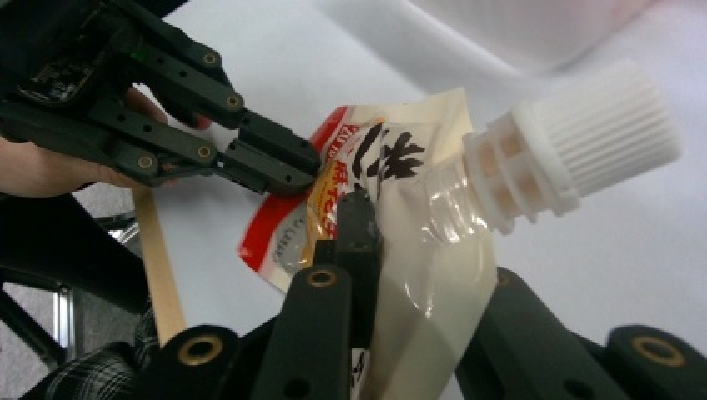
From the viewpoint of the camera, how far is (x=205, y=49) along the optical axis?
0.17 m

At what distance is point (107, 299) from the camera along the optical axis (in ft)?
1.45

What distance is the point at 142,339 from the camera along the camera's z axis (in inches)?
12.78

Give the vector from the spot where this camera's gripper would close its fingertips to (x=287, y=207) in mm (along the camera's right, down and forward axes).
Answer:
(-39, -3, 57)

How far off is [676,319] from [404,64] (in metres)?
0.16

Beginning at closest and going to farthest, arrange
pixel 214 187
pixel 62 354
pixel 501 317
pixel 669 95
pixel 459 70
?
1. pixel 501 317
2. pixel 669 95
3. pixel 459 70
4. pixel 214 187
5. pixel 62 354

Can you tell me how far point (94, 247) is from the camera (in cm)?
39.4

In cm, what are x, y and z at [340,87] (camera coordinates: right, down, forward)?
(-0.7, -6.7, 21.5)

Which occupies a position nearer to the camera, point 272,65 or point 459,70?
point 459,70

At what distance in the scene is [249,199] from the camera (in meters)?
0.20

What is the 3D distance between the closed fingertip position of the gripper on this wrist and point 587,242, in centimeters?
8.0

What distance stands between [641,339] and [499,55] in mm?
158

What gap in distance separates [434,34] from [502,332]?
188 mm

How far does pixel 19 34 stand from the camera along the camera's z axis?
126 mm

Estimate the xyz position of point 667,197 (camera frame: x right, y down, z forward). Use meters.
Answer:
(0.112, -0.001, 0.128)

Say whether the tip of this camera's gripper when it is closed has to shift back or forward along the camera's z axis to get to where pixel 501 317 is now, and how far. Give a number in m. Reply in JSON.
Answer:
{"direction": "back", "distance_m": 0.049}

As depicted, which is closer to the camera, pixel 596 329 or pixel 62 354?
pixel 596 329

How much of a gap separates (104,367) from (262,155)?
0.26 meters

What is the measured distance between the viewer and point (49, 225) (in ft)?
1.16

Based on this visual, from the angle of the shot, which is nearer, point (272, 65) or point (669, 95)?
point (669, 95)

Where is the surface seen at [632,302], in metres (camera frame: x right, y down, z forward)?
(0.093, 0.034, 0.120)

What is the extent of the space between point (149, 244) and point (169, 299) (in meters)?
0.04

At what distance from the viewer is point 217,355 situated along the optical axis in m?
0.06

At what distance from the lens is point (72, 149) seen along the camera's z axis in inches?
5.52

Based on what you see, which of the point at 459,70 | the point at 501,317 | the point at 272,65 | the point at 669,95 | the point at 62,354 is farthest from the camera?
the point at 62,354

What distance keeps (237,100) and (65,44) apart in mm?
67

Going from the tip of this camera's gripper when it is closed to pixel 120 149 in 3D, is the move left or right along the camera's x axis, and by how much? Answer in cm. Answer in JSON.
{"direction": "left", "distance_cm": 10.1}
